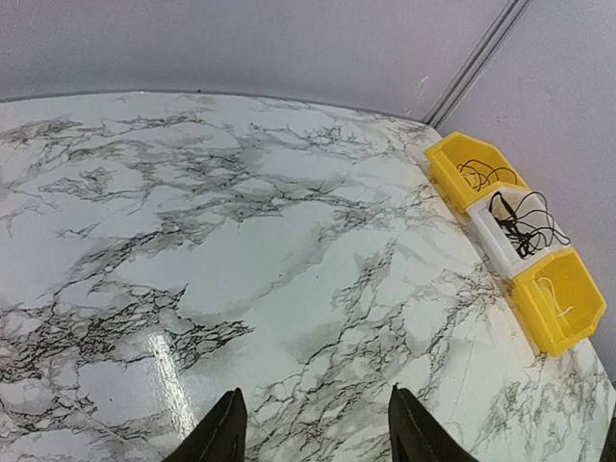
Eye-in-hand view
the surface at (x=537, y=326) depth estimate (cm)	34
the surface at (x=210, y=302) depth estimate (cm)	22
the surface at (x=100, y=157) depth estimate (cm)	26
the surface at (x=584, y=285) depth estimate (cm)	40
